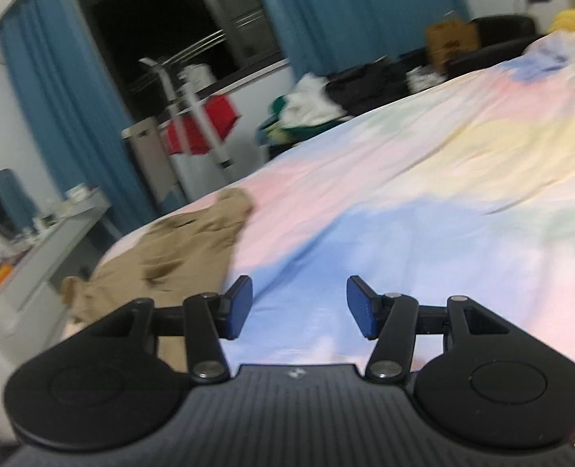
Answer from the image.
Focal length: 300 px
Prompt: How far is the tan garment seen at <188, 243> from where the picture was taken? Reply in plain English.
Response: Looks like 53.9 centimetres.

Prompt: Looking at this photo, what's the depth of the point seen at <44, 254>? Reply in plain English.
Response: Looks like 112.6 centimetres.

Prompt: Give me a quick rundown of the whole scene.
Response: Wrist-level view over a bed with a pink, blue and yellow pastel cover, with a tan garment laid out on the left. Black gripper fingers show along the bottom edge. Behind the bed there are blue curtains, a pale wall, and some blurry red, green, white and dark items.

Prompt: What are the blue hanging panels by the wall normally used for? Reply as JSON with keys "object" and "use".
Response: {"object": "curtains", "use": "covering a window to block light and give privacy"}

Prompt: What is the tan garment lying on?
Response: It's lying on the pastel-coloured bedspread.

